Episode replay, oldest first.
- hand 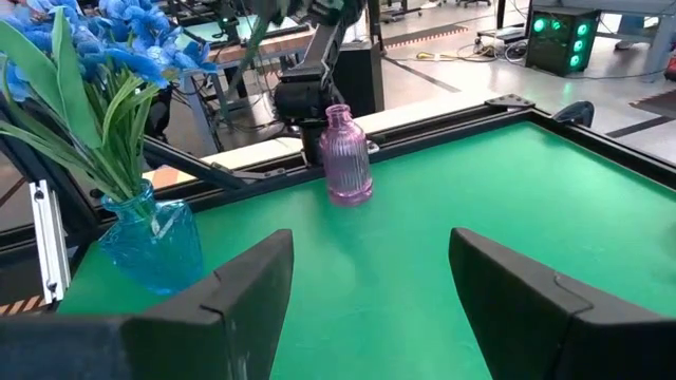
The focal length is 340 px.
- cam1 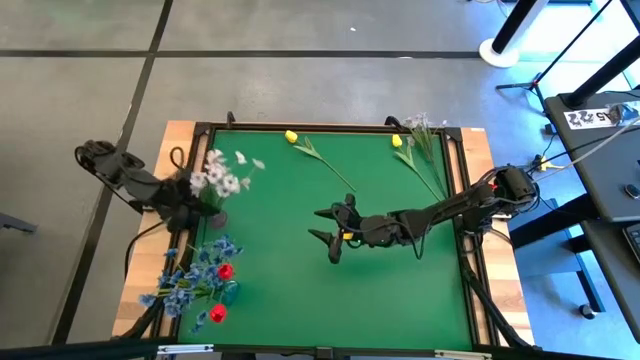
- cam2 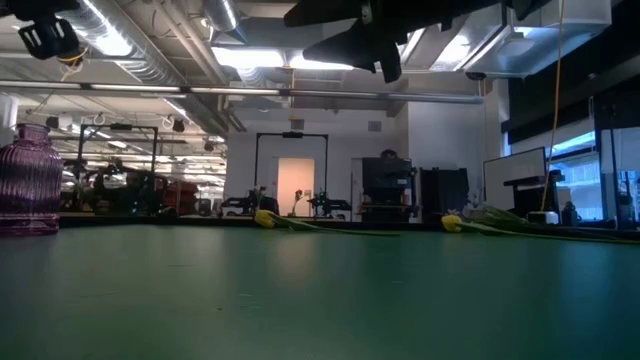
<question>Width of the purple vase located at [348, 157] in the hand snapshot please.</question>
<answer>59mm</answer>
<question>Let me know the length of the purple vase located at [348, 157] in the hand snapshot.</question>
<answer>132mm</answer>
